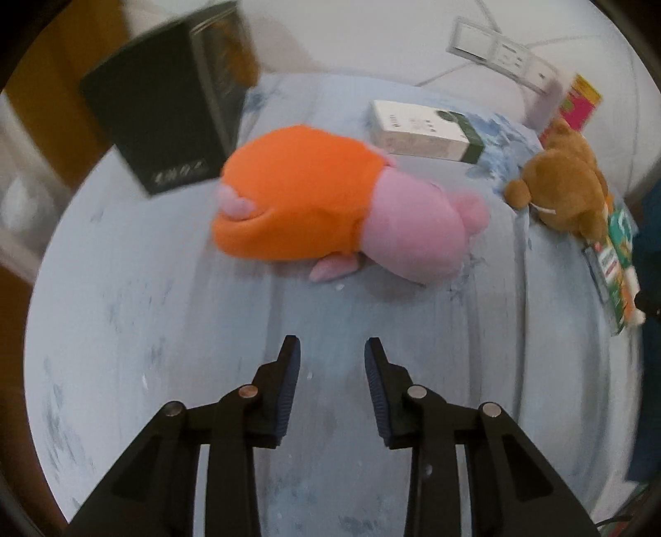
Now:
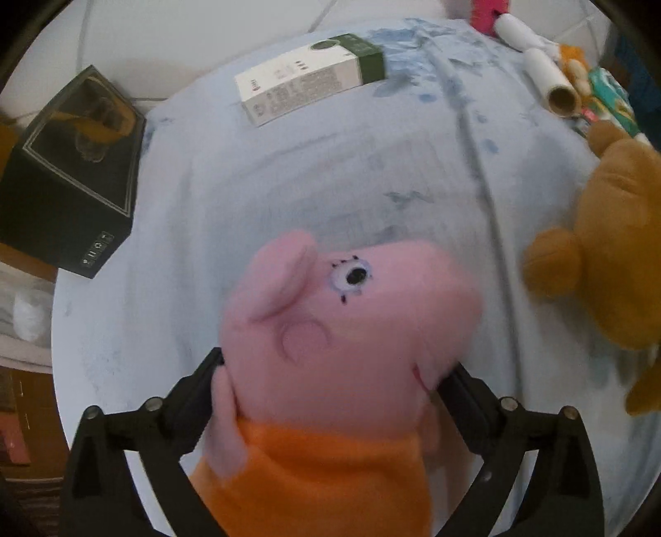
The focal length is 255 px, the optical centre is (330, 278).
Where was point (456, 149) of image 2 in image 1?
[507, 237]
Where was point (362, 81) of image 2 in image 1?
[461, 159]
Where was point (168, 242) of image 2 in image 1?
hidden
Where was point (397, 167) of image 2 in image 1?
[473, 235]
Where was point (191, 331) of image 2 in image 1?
[292, 289]
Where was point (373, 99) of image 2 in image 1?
[465, 178]
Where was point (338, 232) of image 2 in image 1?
hidden
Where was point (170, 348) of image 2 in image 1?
[258, 298]
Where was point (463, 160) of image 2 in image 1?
[510, 247]
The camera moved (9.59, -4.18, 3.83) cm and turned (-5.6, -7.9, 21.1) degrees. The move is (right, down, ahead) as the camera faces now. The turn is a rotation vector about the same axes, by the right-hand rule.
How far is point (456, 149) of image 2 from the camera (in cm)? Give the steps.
Match in image 1: (507, 237)
Lens distortion: too large to triangulate
Depth ≈ 15.0 cm
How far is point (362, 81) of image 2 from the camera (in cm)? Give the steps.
Match in image 1: (461, 159)
Lens distortion: too large to triangulate
Depth ≈ 18.3 cm
